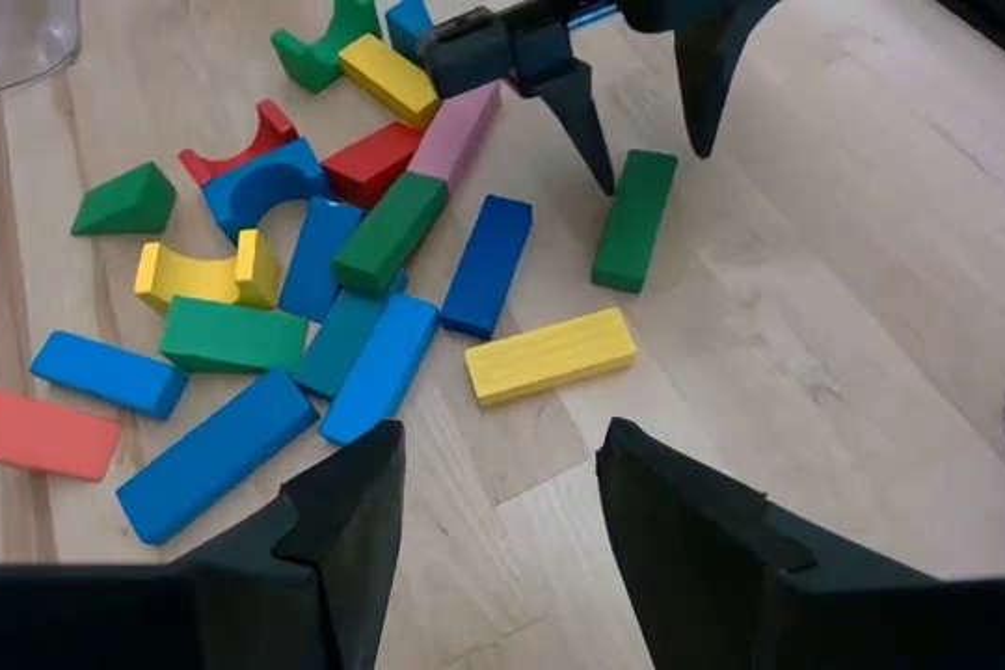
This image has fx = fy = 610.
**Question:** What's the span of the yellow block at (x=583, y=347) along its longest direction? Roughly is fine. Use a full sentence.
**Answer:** The physical length of the yellow block at (x=583, y=347) comes to roughly 7 centimeters.

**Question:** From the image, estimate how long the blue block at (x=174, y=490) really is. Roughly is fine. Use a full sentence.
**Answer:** The maximum extent of the blue block at (x=174, y=490) is roughly 9 centimeters.

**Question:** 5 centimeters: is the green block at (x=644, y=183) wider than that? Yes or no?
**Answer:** No

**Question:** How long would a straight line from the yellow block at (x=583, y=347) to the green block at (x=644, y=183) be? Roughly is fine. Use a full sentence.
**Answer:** In the real scene, the yellow block at (x=583, y=347) and the green block at (x=644, y=183) are separated by 9 centimeters, point to point.

